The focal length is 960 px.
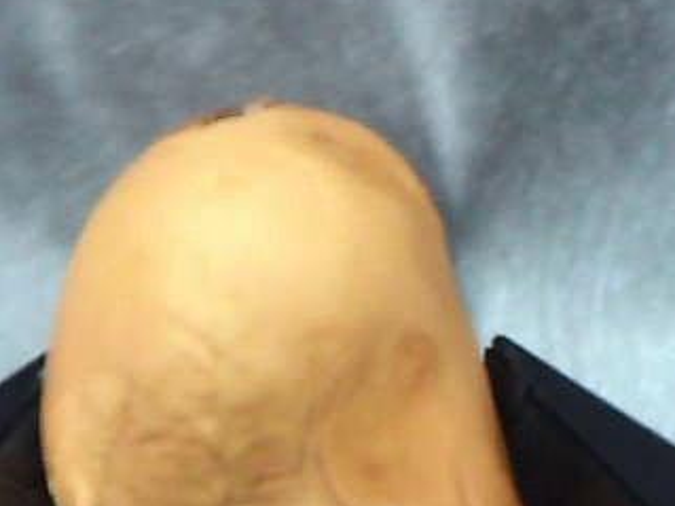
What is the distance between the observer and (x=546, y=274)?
15.9cm

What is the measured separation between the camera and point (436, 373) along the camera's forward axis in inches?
4.12

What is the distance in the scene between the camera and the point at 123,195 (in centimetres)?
10.9

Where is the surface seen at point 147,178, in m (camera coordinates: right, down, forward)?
(-0.022, -0.008, 0.109)

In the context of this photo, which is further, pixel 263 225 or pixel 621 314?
pixel 621 314

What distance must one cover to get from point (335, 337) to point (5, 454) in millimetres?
37

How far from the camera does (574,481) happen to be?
10.5 centimetres

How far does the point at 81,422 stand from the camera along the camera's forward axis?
100 mm

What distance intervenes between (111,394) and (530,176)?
82mm

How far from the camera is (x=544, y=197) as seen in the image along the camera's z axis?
155mm

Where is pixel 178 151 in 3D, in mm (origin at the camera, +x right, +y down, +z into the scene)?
(-18, -12, 110)

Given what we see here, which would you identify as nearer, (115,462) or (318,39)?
(115,462)

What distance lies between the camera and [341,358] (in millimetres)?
98

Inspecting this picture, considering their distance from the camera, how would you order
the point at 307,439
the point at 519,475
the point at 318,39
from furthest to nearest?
the point at 318,39 → the point at 519,475 → the point at 307,439

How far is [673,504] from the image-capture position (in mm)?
91

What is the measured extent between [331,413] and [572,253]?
7.4cm

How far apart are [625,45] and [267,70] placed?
5.5 centimetres

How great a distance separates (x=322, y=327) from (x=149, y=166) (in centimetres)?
3.0

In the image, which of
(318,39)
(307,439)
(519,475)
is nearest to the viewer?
(307,439)

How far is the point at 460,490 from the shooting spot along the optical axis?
10.2cm

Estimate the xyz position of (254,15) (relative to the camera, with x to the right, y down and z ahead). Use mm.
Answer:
(-13, -36, 143)

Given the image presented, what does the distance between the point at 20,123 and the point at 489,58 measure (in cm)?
7.4

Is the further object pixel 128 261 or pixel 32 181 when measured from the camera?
pixel 32 181
